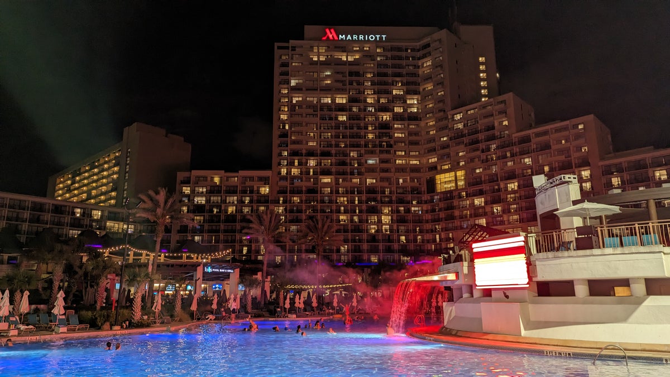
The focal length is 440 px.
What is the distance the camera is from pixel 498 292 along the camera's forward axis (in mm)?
22859

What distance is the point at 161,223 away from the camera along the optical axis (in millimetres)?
47781

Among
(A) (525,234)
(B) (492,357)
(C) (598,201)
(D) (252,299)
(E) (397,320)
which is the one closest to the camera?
(B) (492,357)

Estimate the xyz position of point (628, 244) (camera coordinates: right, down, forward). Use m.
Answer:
(12.88, 2.47, 19.27)

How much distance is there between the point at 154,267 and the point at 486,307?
33.8 meters

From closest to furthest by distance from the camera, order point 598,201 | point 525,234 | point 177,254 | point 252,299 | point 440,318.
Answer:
point 525,234 < point 598,201 < point 440,318 < point 252,299 < point 177,254

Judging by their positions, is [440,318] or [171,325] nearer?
[171,325]

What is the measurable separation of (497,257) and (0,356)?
77.7ft

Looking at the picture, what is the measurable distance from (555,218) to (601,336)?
909cm

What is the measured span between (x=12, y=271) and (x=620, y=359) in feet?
146

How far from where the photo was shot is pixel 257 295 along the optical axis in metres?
70.6

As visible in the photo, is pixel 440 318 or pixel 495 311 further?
pixel 440 318

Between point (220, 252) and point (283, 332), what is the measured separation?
37.9 meters

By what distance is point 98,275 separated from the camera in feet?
134

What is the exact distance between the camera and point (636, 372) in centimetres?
1448

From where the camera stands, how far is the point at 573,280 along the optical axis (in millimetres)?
20281

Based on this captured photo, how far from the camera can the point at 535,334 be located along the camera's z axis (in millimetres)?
20609

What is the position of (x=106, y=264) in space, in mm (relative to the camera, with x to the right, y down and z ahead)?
(-21283, 7086, 41031)

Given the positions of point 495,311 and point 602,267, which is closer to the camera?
point 602,267

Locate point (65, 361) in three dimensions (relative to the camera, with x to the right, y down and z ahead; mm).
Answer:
(-11363, 7277, 18547)

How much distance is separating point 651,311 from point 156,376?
19181 mm

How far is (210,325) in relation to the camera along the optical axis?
127 feet

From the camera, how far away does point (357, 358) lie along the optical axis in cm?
1923
